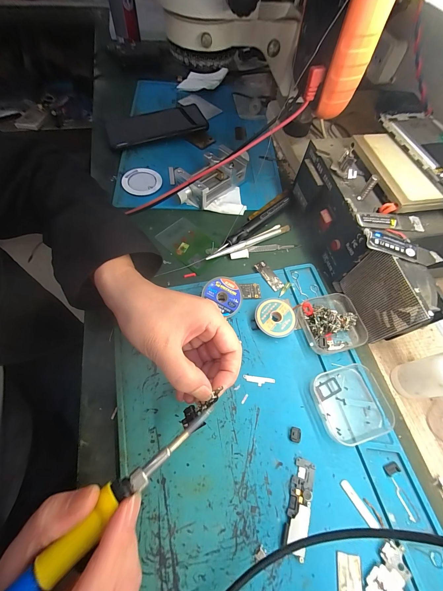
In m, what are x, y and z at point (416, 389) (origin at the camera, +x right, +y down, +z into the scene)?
(0.188, 0.091, 0.239)

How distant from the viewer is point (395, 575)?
0.614 feet

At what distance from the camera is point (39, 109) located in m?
0.785

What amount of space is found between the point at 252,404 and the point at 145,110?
51.9cm

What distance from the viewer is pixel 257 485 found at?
0.692 feet

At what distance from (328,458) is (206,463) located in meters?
0.110

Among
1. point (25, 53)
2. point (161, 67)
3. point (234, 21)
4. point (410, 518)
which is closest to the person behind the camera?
point (410, 518)

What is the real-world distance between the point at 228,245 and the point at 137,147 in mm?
239

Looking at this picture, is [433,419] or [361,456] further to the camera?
[433,419]

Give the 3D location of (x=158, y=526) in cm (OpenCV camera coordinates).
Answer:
(-5.0, 18.1, 19.4)

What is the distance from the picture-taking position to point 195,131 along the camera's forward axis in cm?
42.1

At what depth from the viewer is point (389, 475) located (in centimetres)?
22.0

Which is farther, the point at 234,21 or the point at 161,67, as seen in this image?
the point at 161,67

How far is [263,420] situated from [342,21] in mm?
320

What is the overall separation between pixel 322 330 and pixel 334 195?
0.149 metres

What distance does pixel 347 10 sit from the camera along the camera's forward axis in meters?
0.168

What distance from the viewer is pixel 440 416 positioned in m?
0.251

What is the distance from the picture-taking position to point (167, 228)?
335 mm

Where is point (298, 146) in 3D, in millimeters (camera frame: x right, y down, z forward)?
(128, -247, 412)

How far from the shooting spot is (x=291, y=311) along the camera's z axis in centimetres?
27.6

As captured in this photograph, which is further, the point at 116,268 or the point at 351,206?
the point at 351,206

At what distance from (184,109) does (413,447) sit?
0.586m

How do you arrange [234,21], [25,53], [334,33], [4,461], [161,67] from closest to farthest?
[334,33]
[234,21]
[4,461]
[161,67]
[25,53]
